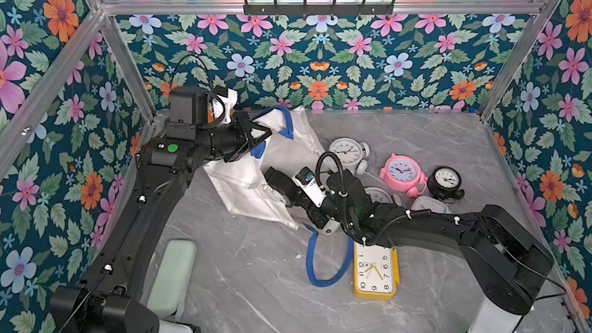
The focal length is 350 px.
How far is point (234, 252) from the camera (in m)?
0.924
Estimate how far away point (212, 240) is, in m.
0.944
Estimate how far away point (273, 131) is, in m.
0.740
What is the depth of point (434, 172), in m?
1.021
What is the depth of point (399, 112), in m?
1.259
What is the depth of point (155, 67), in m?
1.126
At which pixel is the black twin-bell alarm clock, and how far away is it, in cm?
(442, 183), 100.7 cm
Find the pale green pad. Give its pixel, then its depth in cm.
(172, 279), 84.7 cm
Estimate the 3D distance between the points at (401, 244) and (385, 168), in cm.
42.0
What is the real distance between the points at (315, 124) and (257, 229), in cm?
41.9
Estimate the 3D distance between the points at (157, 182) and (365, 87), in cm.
84.8
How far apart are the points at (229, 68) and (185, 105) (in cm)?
59.4
